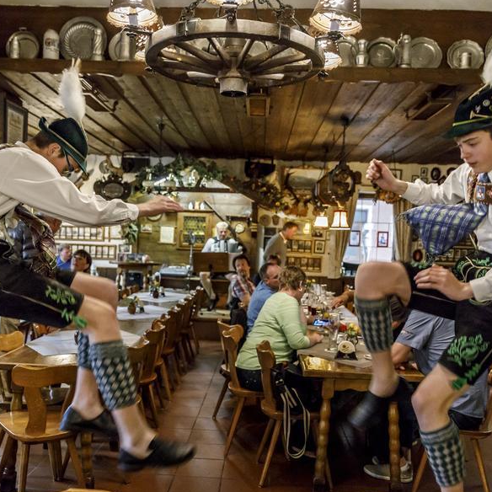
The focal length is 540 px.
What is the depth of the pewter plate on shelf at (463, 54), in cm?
498.8
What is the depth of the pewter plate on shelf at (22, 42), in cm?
518.4
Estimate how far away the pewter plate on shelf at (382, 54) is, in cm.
504.7
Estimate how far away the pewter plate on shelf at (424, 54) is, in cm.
503.5
